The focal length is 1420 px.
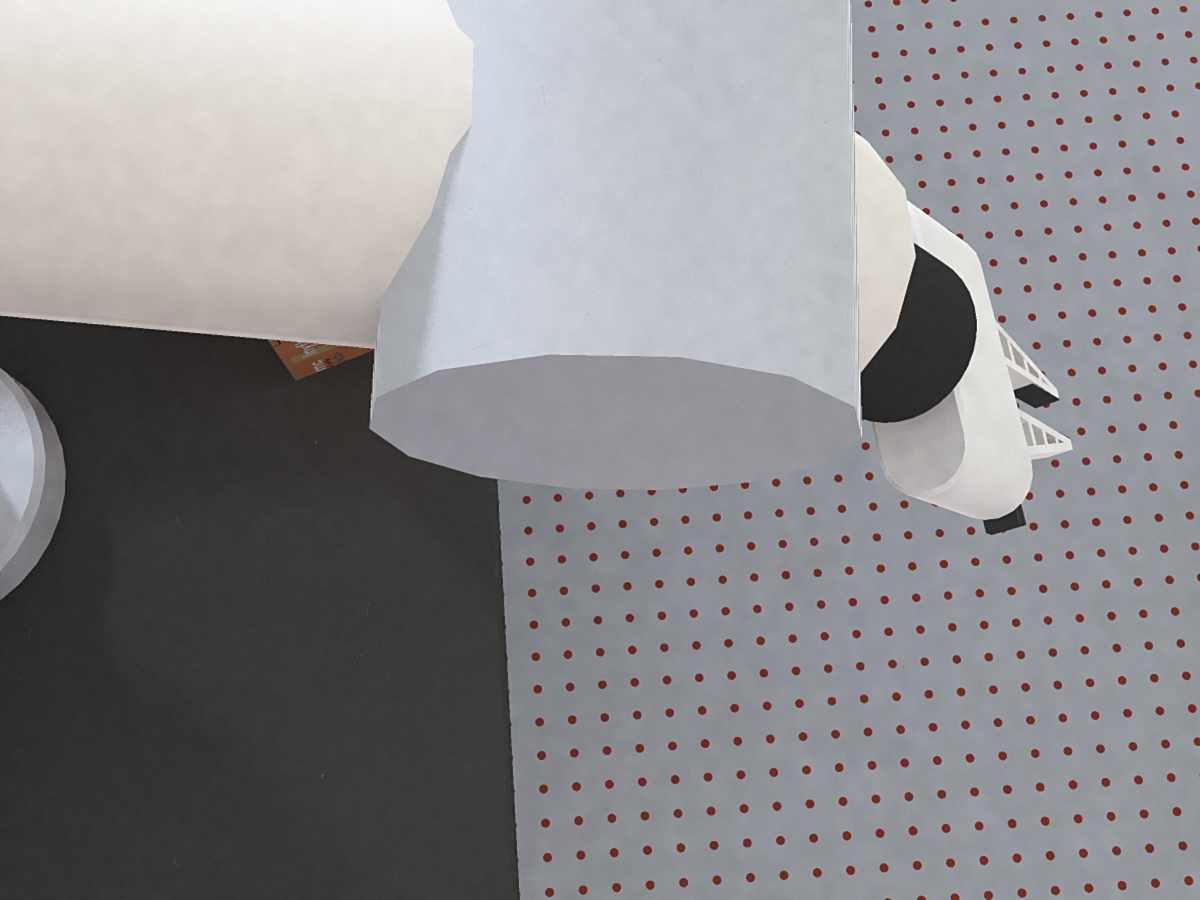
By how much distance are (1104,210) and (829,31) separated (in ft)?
5.05

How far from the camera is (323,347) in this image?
0.71 meters

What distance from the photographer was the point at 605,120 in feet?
0.91

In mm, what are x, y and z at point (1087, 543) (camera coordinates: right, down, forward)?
(556, 107, 1622)

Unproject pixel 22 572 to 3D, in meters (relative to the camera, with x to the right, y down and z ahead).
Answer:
(-0.286, 0.061, 0.705)

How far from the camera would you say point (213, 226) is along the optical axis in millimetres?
291

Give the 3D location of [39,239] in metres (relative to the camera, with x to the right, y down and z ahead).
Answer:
(-0.115, -0.043, 0.292)

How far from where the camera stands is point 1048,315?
5.557 ft

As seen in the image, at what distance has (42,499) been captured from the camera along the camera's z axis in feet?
2.28

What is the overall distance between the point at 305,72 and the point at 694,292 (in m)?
0.09

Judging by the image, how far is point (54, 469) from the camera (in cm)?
71.0

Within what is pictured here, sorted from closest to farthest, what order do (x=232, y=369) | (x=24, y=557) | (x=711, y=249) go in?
(x=711, y=249) → (x=24, y=557) → (x=232, y=369)

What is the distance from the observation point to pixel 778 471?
0.35 meters

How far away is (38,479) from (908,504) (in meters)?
1.13

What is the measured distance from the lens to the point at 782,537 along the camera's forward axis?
1625 millimetres

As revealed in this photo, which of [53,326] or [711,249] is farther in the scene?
[53,326]

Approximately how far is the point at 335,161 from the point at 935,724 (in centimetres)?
139.8

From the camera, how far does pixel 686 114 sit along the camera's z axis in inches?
10.97

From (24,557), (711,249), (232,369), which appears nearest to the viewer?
(711,249)

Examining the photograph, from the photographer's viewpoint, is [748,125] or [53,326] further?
[53,326]

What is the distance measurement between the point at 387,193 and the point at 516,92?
0.109ft

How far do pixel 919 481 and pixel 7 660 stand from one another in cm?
48.4
